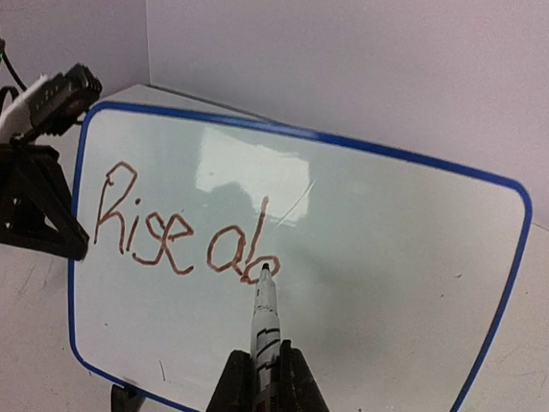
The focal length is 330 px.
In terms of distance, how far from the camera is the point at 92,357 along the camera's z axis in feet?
0.719

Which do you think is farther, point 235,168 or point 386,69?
point 386,69

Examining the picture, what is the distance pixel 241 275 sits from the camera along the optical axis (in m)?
0.193

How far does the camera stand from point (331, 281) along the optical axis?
185 mm

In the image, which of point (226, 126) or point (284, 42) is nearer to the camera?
point (226, 126)

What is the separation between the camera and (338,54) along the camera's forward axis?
548 millimetres

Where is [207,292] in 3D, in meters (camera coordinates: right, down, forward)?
(-0.041, 0.053, 0.197)

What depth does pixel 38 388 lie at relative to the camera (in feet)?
0.699

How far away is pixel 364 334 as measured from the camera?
0.185m

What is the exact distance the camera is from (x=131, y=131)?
0.193m

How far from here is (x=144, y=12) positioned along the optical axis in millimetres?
711

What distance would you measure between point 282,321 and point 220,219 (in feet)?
0.235

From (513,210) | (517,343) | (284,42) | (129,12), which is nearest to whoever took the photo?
(513,210)

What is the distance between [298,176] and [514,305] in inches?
14.08

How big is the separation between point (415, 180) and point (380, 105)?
0.439 meters

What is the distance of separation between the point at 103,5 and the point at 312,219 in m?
0.749

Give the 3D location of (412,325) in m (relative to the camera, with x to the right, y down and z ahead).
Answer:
(0.083, 0.072, 0.180)
